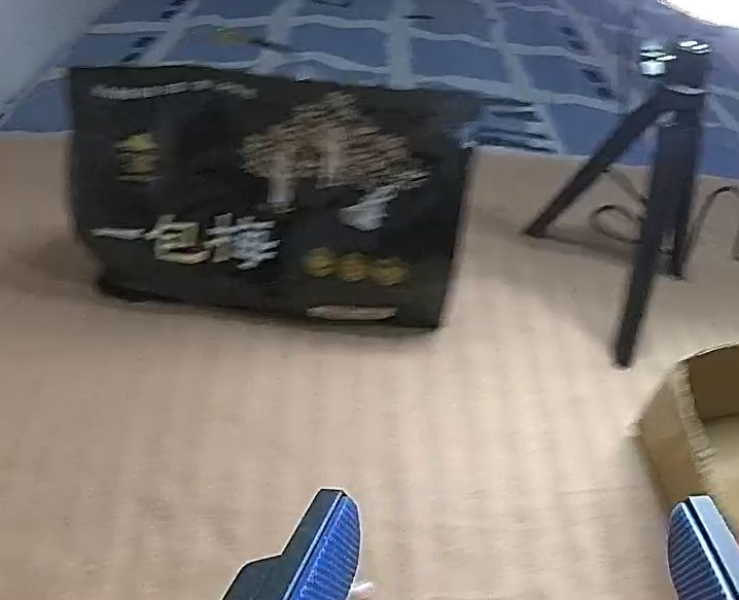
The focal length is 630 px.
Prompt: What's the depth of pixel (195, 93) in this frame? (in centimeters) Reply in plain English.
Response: Close to 31.6 centimeters.

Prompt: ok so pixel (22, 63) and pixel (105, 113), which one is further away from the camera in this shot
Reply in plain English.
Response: Pixel (22, 63) is more distant.

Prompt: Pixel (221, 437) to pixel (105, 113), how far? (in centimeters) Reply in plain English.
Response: 18.8 centimeters

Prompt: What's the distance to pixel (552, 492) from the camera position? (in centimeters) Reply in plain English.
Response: It's 30.9 centimeters away.

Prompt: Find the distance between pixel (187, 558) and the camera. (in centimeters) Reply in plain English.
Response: Approximately 27.4 centimeters.

